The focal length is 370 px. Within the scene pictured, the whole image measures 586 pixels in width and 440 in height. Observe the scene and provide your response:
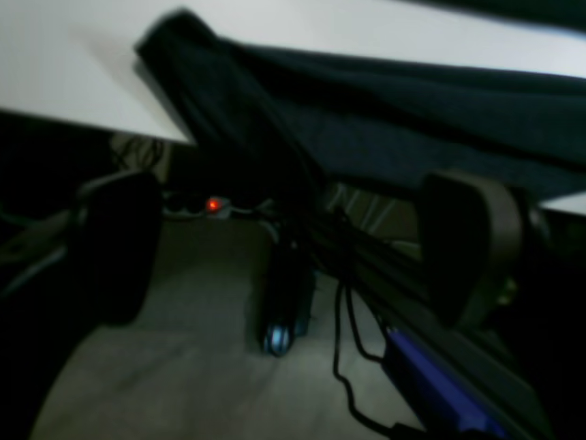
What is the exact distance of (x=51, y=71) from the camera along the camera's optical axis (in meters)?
0.131

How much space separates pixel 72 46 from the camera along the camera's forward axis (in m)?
0.131

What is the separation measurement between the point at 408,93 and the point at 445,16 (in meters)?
0.042

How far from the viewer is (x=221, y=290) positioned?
906 mm

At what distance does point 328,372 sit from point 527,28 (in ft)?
3.259

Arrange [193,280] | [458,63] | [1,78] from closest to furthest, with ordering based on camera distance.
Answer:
1. [1,78]
2. [458,63]
3. [193,280]

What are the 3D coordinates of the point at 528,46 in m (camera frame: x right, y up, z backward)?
(0.114, 0.084, -0.177)

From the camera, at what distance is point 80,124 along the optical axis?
0.139 metres

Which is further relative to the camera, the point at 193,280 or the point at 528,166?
the point at 193,280

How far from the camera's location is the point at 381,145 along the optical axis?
0.548 feet

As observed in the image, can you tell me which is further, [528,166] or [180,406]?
[180,406]

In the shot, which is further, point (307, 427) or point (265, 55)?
point (307, 427)

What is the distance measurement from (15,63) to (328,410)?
43.89 inches

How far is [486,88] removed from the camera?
172 millimetres

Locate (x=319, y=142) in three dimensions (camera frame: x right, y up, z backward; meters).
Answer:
(0.011, 0.033, -0.157)

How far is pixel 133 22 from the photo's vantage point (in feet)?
0.440

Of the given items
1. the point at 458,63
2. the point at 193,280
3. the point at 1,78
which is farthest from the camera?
the point at 193,280

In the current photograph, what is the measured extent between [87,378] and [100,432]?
0.154 meters

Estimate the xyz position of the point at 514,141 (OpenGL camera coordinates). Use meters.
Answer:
(0.111, 0.039, -0.184)

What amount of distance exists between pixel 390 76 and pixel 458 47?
0.137ft

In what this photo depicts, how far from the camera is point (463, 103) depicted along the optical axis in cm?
16.8

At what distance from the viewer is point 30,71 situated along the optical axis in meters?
0.129

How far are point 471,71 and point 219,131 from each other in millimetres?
116
